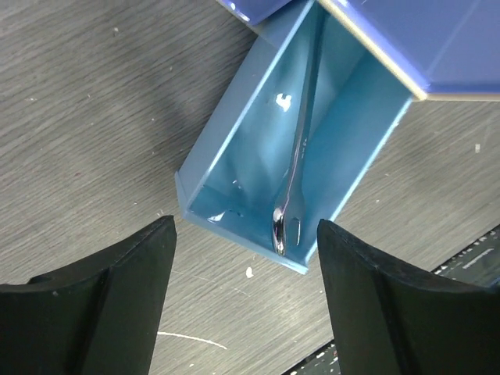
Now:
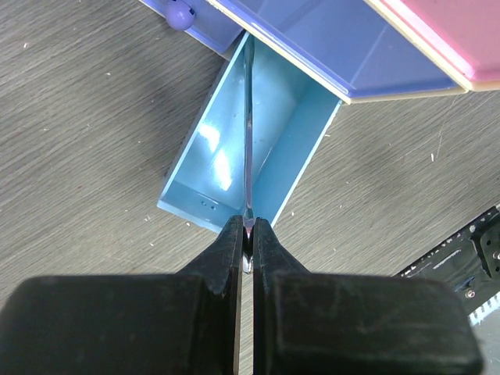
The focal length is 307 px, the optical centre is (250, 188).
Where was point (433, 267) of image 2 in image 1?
[463, 267]
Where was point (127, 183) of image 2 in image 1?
[137, 170]
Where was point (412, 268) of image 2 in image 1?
[443, 268]
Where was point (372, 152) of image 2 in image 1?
[416, 141]
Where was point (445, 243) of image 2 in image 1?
[478, 241]
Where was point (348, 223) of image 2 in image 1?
[383, 220]
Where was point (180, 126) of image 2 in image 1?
[204, 101]
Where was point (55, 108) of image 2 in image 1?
[46, 72]
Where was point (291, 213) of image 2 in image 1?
hidden
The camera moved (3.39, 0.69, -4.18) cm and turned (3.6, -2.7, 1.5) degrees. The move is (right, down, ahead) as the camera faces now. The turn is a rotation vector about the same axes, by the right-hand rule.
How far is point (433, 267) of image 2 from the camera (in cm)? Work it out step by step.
Match in image 1: (463, 267)
Lens distortion: small
With the camera's turn undone = (463, 267) rotated by (-3.6, 2.7, -1.5) degrees = (492, 285)
Shift in x = 492 − 433 = 59 px
Pixels from centre = 492 − 250 = 242 px
Depth = (focal length × move right − pixels from centre × move ahead) / shift = (307 × 3.39 − 242 × (-4.18)) / 59 = (1040.73 − (-1011.56)) / 59 = 2052.29 / 59 = 34.8 cm
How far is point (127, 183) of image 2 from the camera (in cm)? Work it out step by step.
Match in image 1: (137, 170)
Lens distortion: small
With the camera's turn undone = (137, 170) rotated by (-3.6, 2.7, -1.5) degrees = (153, 192)
Shift in x = 153 − 127 = 26 px
Pixels from centre = 153 − 250 = -97 px
Depth = (focal length × move right − pixels from centre × move ahead) / shift = (307 × 3.39 − (-97) × (-4.18)) / 26 = (1040.73 − 405.46) / 26 = 635.27 / 26 = 24.4 cm
